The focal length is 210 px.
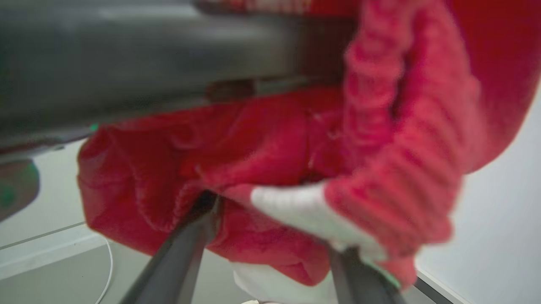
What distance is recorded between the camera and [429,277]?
0.61 m

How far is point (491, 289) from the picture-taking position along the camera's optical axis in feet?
1.58

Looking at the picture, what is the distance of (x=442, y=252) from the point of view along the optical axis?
0.57 m

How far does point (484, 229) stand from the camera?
47.1 cm

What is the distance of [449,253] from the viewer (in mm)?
554

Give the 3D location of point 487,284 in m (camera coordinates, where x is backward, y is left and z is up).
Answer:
(-0.489, -0.554, -0.298)

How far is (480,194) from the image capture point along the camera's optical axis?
0.46 m

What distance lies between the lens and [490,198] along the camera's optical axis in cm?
44.7

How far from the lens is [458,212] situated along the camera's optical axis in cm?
50.4

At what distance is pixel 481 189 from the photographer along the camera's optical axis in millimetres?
456
